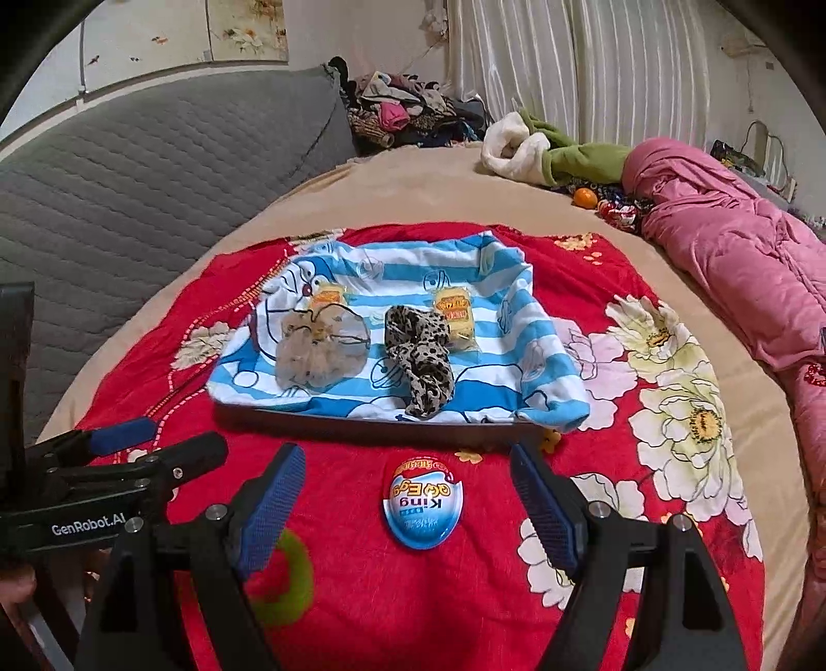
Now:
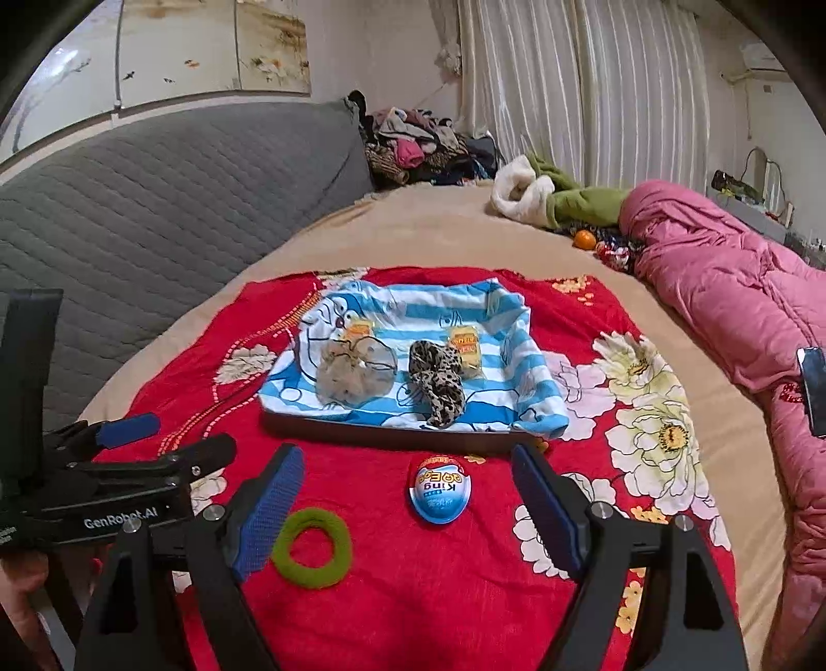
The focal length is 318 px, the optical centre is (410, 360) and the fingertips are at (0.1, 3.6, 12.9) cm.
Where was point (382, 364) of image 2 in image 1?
[351, 336]
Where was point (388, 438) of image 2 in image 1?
[358, 433]
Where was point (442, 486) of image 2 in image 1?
[423, 502]
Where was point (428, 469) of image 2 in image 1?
[406, 478]
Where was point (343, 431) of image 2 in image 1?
[301, 424]
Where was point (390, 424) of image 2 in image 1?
[358, 414]
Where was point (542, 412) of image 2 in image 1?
[556, 396]
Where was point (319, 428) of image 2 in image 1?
[274, 422]
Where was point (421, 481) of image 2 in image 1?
[397, 494]
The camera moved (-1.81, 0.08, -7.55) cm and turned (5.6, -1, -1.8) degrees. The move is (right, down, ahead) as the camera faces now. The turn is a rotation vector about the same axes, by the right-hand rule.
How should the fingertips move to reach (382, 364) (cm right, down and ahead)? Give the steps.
In image 1: (351, 336)
Lens distortion: small
Corrected for the turn = (351, 336) rotated by (-5.6, 1, 1.8) degrees = (357, 365)
Shift in x = 357 − 382 = -25 px
Pixels from centre = 357 − 410 = -53 px
Depth = (focal length × move right − pixels from centre × move ahead) / shift = (318 × (-1.81) − (-53) × (-7.55)) / (-25) = (-575.58 − 400.15) / (-25) = -975.73 / (-25) = 39.0 cm
Right of the camera = (x − centre x) × depth / focal length = (382 − 410) × 39.0 / 318 = -3.4 cm
Down from the camera = (y − centre y) × depth / focal length = (364 − 360) × 39.0 / 318 = 0.5 cm
Offset = (right, down, depth) − fingertips = (-3.4, 0.5, 39.0) − (0.1, 3.6, 12.9) = (-3.5, -3.1, 26.1) cm
Would closing now pinch that exact spot? no
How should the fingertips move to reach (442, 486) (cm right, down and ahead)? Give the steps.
In image 1: (423, 502)
Lens distortion: small
Corrected for the turn = (423, 502) rotated by (-5.6, 1, 1.8) degrees = (424, 542)
Shift in y = 542 − 486 = 56 px
Pixels from centre = 542 − 360 = 182 px
Depth = (focal length × move down − pixels from centre × move ahead) / shift = (318 × 0.08 − 182 × (-7.55)) / 56 = (25.44 − (-1374.1)) / 56 = 1399.54 / 56 = 25.0 cm
Right of the camera ≈ 2.6 cm
Down from the camera ≈ 10.5 cm
Offset = (right, down, depth) − fingertips = (2.6, 10.5, 25.0) − (0.1, 3.6, 12.9) = (2.5, 6.9, 12.1) cm
Would closing now pinch that exact spot? no
